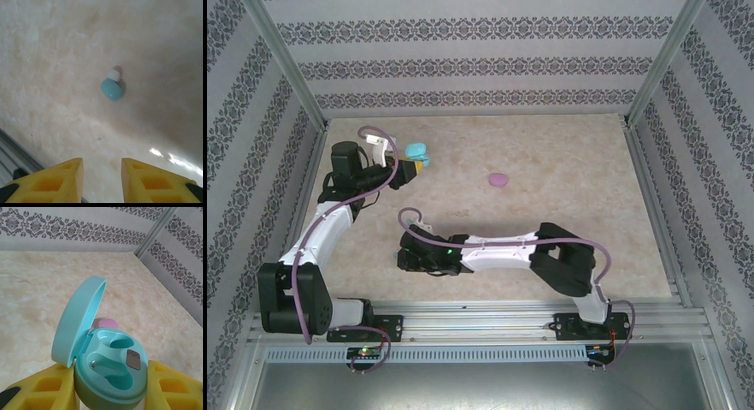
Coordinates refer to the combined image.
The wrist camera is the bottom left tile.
sensor-to-turquoise charging case at (112, 364) distance ... 3.4in
range to the spot at (129, 250) ... 33.1in
extra camera distance the spot at (84, 229) compared to the spot at (10, 379) ... 11.6in
camera depth of the spot at (135, 243) ... 32.4in
depth to the spot at (110, 251) ... 29.9in
lens-to-spot at (103, 239) distance ... 26.2in
d(the spot at (129, 250), the spot at (84, 229)) ... 13.3in
the spot at (44, 282) distance from viewpoint ... 17.4in
